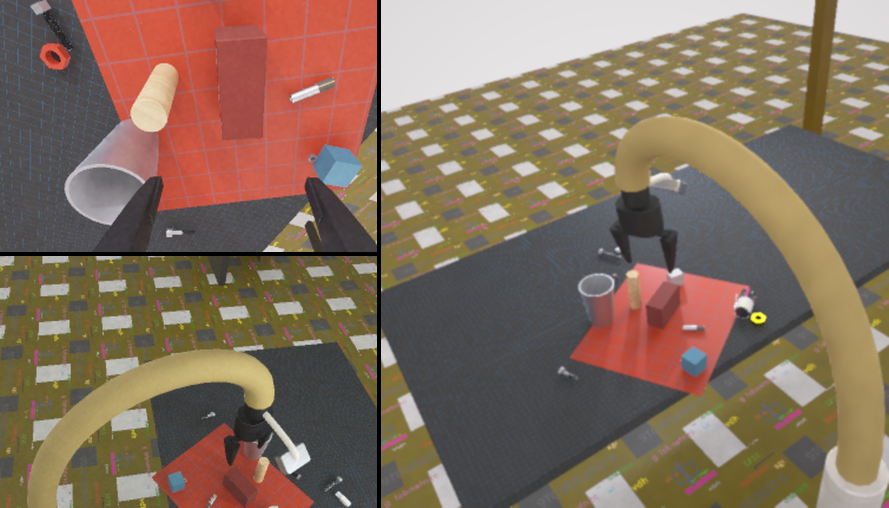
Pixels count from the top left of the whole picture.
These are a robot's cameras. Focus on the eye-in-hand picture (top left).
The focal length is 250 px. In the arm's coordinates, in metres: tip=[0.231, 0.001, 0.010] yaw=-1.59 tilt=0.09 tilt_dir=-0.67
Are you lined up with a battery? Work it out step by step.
Battery: at (311, 90)
Where the gripper would land: (226, 118)
Gap right in the image ~ 0.089 m
Gap up in the image ~ 0.008 m
Image right, in the arm's axes = (cos(yaw), sin(yaw)) = (cos(-1.59), sin(-1.59)) = (-0.019, -1.000)
Image up, in the arm's axes = (-sin(yaw), cos(yaw)) = (1.000, -0.019)
Move = gap right * image right + gap up * image up = 0.089 * (-0.019, -1.000) + 0.008 * (1.000, -0.019) = (0.006, -0.089) m
New position = tip + move = (0.231, 0.001) + (0.006, -0.089) = (0.237, -0.088) m
Distance to move = sqrt(0.006**2 + (-0.089)**2) = 0.089 m
Lined up (within 0.02 m)? 0.089 >= 0.02, so no
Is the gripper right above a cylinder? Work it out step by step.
Cylinder: at (155, 98)
Where the gripper would land: (226, 118)
Gap right in the image ~ -0.052 m
Gap up in the image ~ 0.031 m
Image right, in the arm's axes = (cos(yaw), sin(yaw)) = (cos(-1.59), sin(-1.59)) = (-0.019, -1.000)
Image up, in the arm's axes = (-sin(yaw), cos(yaw)) = (1.000, -0.019)
Move = gap right * image right + gap up * image up = -0.052 * (-0.019, -1.000) + 0.031 * (1.000, -0.019) = (0.032, 0.051) m
New position = tip + move = (0.231, 0.001) + (0.032, 0.051) = (0.263, 0.052) m
Distance to move = sqrt(0.032**2 + 0.051**2) = 0.060 m
Lined up (within 0.02 m)? 0.060 >= 0.02, so no
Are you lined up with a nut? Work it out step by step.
Nut: at (51, 59)
Where the gripper would land: (226, 118)
Gap right in the image ~ -0.159 m
Gap up in the image ~ 0.037 m
Image right, in the arm's axes = (cos(yaw), sin(yaw)) = (cos(-1.59), sin(-1.59)) = (-0.019, -1.000)
Image up, in the arm's axes = (-sin(yaw), cos(yaw)) = (1.000, -0.019)
Move = gap right * image right + gap up * image up = -0.159 * (-0.019, -1.000) + 0.037 * (1.000, -0.019) = (0.040, 0.158) m
New position = tip + move = (0.231, 0.001) + (0.040, 0.158) = (0.271, 0.159) m
Distance to move = sqrt(0.040**2 + 0.158**2) = 0.163 m
Lined up (within 0.02 m)? 0.163 >= 0.02, so no
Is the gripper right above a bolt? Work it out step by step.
Bolt: at (51, 21)
Where the gripper would land: (226, 118)
Gap right in the image ~ -0.143 m
Gap up in the image ~ 0.068 m
Image right, in the arm's axes = (cos(yaw), sin(yaw)) = (cos(-1.59), sin(-1.59)) = (-0.019, -1.000)
Image up, in the arm's axes = (-sin(yaw), cos(yaw)) = (1.000, -0.019)
Move = gap right * image right + gap up * image up = -0.143 * (-0.019, -1.000) + 0.068 * (1.000, -0.019) = (0.071, 0.142) m
New position = tip + move = (0.231, 0.001) + (0.071, 0.142) = (0.302, 0.143) m
Distance to move = sqrt(0.071**2 + 0.142**2) = 0.159 m
Lined up (within 0.02 m)? 0.159 >= 0.02, so no
